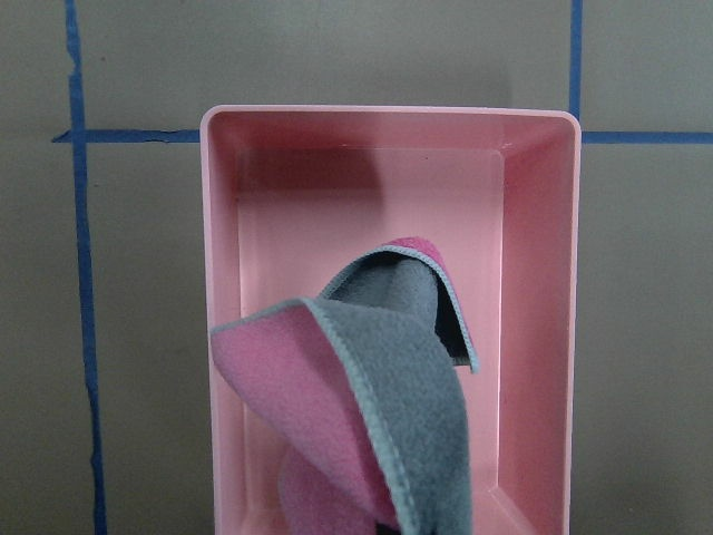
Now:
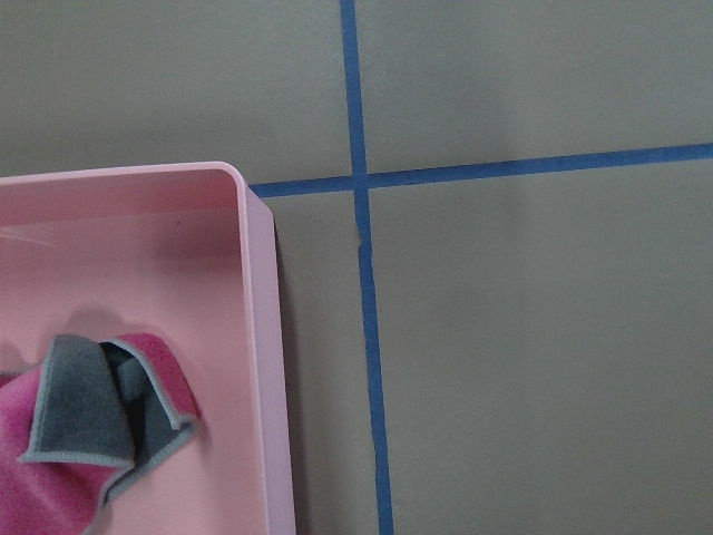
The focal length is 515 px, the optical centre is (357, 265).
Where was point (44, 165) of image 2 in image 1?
[305, 94]
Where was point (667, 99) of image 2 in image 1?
out of view
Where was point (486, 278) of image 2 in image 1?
[656, 222]
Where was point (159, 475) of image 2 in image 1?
hidden
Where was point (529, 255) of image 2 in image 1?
[687, 207]
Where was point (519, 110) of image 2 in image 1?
[692, 94]
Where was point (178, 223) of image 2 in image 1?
[425, 158]
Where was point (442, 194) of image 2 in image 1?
[632, 154]
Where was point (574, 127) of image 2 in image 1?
out of view
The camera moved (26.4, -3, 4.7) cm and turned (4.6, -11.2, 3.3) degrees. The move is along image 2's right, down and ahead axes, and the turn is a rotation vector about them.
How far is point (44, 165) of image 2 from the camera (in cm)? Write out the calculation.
Same point in image 1: (305, 94)
Lens distortion: small
Without the rotation = (305, 94) rotated by (-4.6, 11.2, -3.3) degrees = (398, 140)
Shift in x = 398 - 44 = 354 px
Pixels from centre = 398 - 357 = 41 px
Depth = (focal length * move right - pixels from centre * move ahead) / shift = (515 * 26.4 - 41 * 4.7) / 354 = (13596 - 192.7) / 354 = 13403.3 / 354 = 37.9 cm
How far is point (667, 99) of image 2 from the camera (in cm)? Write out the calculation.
Same point in image 1: out of view, so can't triangulate
Depth ≈ 35.3 cm
